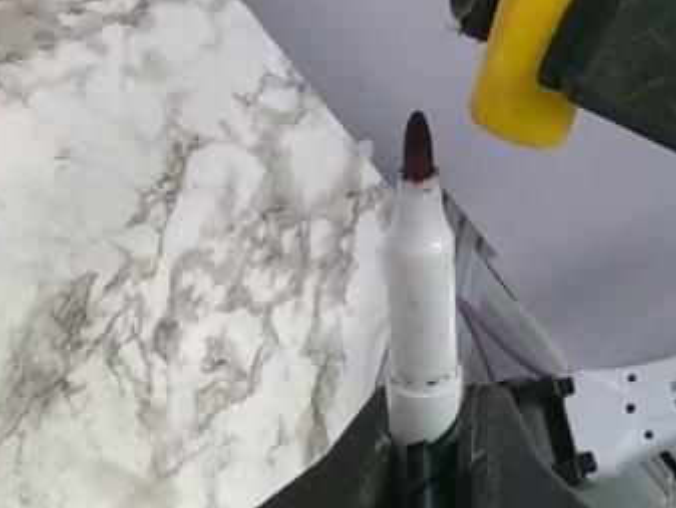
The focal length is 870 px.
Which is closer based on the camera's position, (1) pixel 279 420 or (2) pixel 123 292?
(2) pixel 123 292

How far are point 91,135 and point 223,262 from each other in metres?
0.105

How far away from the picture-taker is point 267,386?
0.540 m

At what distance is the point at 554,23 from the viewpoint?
7.9 cm

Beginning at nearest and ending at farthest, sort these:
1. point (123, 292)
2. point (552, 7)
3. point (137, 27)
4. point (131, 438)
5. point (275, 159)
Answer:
point (552, 7) < point (131, 438) < point (123, 292) < point (137, 27) < point (275, 159)

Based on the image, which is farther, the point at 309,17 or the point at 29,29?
the point at 309,17

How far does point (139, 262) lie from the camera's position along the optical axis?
1.644 feet

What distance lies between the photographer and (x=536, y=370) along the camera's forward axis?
824 millimetres

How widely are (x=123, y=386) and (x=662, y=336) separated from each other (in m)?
0.584

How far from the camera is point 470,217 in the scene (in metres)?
0.818

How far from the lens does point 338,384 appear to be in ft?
1.950

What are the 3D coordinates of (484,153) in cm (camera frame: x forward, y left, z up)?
(76.9, -13.2, 8.9)

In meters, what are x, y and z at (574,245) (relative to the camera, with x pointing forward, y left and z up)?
(0.805, -0.225, 0.008)

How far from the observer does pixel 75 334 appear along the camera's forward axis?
1.484 feet

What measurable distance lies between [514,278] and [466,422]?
751 millimetres

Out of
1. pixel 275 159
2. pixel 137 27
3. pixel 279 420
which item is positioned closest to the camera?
pixel 279 420

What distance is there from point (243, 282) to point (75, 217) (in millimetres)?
117

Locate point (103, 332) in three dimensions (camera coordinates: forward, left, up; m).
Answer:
(0.465, 0.117, -0.040)

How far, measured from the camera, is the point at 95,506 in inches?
16.57

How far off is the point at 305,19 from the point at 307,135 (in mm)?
110

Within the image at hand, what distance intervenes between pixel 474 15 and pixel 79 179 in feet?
1.413

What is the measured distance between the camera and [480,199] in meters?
0.803

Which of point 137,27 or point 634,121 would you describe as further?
point 137,27
